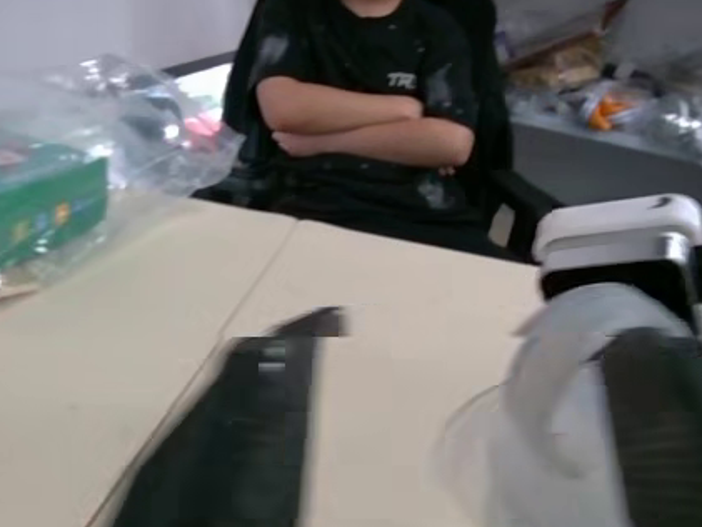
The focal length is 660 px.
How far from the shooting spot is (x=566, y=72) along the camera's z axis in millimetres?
1471

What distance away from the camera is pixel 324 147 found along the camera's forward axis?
3.744 ft

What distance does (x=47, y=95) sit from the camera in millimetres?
634

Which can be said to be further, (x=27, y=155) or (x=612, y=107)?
(x=612, y=107)

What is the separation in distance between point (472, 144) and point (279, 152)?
1.214 ft

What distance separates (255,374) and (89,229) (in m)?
0.560

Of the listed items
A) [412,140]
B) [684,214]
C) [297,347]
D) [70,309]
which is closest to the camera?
[297,347]

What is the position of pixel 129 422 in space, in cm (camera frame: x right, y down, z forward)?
(-13.7, 9.9, 41.4)

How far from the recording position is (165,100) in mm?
688

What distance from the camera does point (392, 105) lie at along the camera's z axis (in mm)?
1125

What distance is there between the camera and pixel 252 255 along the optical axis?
0.631 m

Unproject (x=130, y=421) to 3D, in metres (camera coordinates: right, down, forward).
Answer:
(-0.137, 0.099, 0.416)

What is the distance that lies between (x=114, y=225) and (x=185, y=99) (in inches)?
6.33

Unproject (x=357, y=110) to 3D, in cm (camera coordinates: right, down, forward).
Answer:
(1.2, -25.6, 111.5)

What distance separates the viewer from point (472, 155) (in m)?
1.250

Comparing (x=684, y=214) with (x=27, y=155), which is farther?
(x=27, y=155)

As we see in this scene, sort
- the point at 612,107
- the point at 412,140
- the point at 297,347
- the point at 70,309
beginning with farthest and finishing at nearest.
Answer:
the point at 612,107
the point at 412,140
the point at 70,309
the point at 297,347

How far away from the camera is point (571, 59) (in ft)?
4.841

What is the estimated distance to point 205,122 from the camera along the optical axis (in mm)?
695

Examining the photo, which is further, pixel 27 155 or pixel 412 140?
pixel 412 140

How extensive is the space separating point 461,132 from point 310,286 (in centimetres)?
64.1

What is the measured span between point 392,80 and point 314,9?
7.15 inches

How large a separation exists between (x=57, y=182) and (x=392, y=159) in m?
0.677
